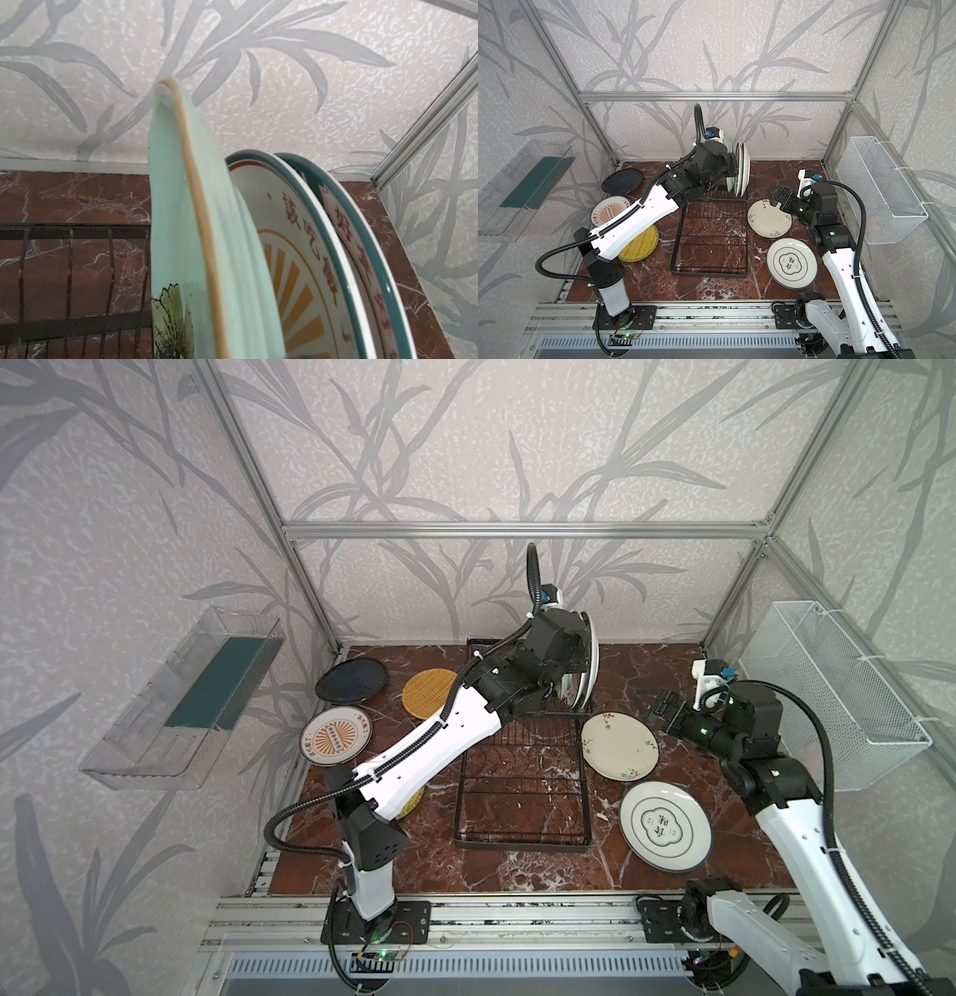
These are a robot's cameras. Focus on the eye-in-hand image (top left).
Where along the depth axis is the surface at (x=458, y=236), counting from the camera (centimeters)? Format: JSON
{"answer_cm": 61.8}
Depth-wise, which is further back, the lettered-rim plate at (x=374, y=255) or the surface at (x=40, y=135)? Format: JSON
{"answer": "surface at (x=40, y=135)"}
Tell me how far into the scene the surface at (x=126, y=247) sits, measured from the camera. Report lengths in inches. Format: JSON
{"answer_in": 20.0}
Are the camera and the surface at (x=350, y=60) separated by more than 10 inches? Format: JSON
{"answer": true}
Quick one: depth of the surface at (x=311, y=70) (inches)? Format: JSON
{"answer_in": 21.3}
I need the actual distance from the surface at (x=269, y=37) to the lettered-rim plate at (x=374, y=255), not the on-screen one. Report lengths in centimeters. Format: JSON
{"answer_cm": 42.5}
